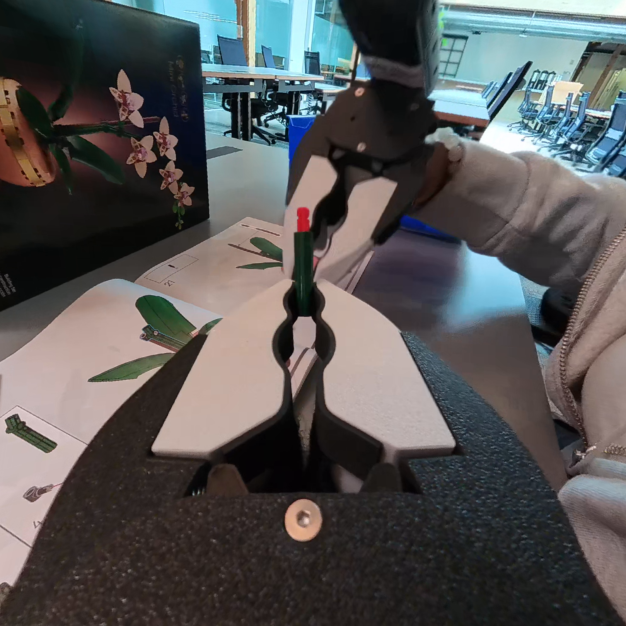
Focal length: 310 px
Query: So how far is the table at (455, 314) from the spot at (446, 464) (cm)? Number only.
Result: 26.1
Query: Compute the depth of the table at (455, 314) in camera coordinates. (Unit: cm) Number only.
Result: 29.9
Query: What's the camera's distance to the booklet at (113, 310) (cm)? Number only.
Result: 21.9
